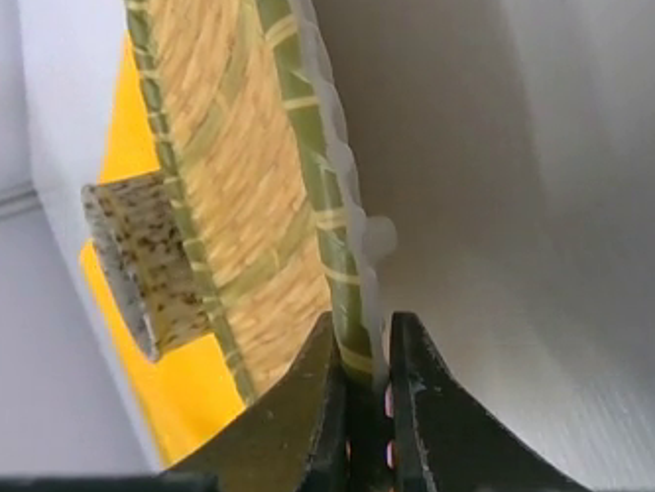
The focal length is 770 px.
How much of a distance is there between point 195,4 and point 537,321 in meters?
0.120

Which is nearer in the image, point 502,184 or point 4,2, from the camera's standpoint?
point 502,184

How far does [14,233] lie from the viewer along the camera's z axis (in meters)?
1.021

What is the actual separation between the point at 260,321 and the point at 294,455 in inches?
5.22

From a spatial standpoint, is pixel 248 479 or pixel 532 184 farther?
pixel 532 184

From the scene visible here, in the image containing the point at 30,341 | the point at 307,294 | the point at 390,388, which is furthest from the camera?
the point at 30,341

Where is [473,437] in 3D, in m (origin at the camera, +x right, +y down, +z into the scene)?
(0.017, 0.022, 0.088)

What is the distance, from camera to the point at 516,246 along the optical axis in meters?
0.133

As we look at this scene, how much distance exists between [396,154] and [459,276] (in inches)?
1.12

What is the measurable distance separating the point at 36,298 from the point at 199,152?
0.858 m

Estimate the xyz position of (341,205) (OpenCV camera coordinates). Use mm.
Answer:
(2, -6, 114)

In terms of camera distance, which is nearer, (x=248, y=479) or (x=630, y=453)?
(x=248, y=479)

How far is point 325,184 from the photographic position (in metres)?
0.115

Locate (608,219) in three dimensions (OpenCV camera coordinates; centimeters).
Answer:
(4.2, -0.4, 11.0)

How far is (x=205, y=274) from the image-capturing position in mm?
251

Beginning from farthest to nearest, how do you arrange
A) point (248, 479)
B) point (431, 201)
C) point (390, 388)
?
point (431, 201)
point (390, 388)
point (248, 479)

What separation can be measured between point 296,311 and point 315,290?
1.8cm

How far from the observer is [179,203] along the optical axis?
252 millimetres

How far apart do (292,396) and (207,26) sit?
0.399 feet

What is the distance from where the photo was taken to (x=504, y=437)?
8.8cm

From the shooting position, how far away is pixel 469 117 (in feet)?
0.434

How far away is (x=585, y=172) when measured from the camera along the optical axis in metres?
0.111

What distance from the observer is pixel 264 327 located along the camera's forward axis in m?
0.214
